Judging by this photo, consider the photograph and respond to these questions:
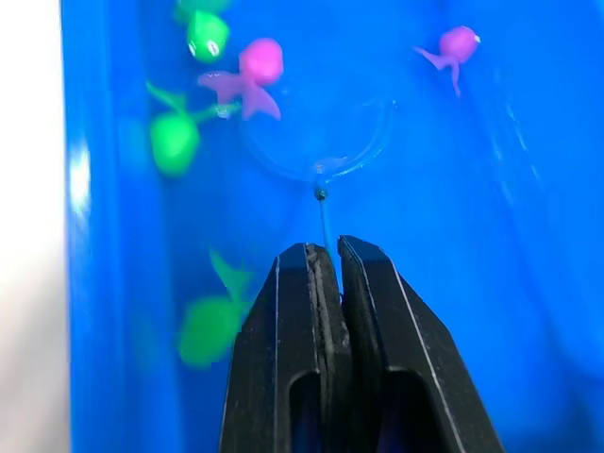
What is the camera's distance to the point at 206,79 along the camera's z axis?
0.518 ft

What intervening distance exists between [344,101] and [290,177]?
0.049m

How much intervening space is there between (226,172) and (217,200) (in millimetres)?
13

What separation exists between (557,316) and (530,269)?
0.022 m

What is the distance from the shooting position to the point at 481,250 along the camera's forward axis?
164 millimetres

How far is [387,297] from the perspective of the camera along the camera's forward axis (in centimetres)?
6.6

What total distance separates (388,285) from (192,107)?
123 millimetres

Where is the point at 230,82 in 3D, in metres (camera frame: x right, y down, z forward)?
(-0.031, -0.061, 0.159)

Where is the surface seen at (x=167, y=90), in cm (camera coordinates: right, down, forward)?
(-5.7, -5.6, 15.5)

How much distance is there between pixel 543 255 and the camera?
0.163m

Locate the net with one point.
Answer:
(315, 150)

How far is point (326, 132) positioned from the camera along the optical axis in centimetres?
16.4

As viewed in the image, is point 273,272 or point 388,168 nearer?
point 273,272

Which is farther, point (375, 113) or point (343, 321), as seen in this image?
point (375, 113)

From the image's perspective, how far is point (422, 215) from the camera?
0.164 m

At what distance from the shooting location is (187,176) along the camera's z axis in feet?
0.487

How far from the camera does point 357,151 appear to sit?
6.46 inches
